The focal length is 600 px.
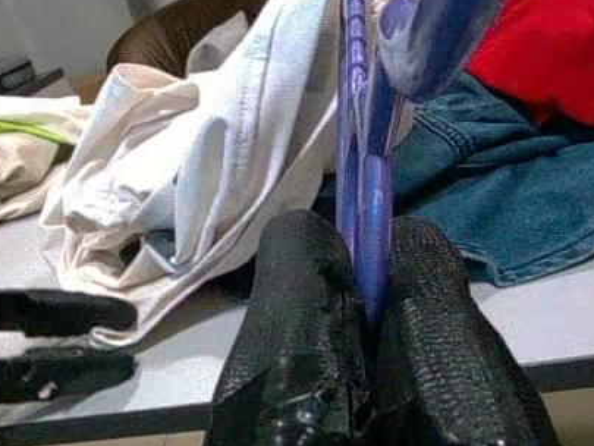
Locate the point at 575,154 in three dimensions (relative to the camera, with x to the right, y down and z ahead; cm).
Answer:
(15.7, -3.8, 32.4)

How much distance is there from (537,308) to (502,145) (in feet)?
0.42

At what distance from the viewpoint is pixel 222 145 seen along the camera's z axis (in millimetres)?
259

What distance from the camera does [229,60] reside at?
249 millimetres

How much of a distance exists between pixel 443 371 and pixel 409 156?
0.29 meters

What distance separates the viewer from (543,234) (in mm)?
291

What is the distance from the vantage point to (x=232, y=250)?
0.981 ft

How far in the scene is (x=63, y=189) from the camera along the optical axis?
0.42 m

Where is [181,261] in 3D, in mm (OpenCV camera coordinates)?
(-61, 20, 309)

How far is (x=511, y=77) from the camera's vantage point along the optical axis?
35.1 cm

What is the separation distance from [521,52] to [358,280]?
1.049ft

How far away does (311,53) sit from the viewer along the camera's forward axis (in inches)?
9.03

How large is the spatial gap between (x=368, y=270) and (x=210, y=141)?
0.638 ft

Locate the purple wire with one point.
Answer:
(351, 60)

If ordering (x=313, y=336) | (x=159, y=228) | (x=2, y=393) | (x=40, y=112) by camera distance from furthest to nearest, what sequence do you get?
(x=40, y=112) > (x=159, y=228) > (x=2, y=393) > (x=313, y=336)

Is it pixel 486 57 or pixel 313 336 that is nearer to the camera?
pixel 313 336

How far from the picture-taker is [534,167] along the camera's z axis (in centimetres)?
34.0

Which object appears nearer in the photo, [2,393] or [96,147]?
[2,393]
